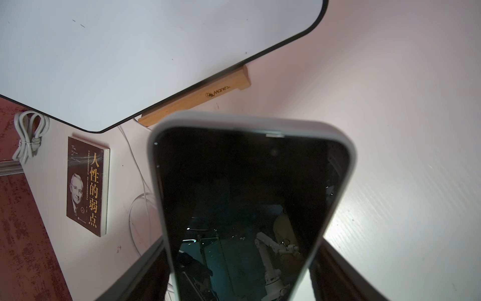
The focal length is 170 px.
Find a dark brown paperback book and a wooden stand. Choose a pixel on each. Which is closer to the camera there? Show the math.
Dark brown paperback book: pixel (89, 157), depth ~ 41.0 cm
Wooden stand: pixel (236, 79), depth ~ 21.4 cm
Comparison: 21.4 < 41.0
Closer: wooden stand
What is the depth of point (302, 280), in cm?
6.2
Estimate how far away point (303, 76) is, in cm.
23.6
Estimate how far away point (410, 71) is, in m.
0.195
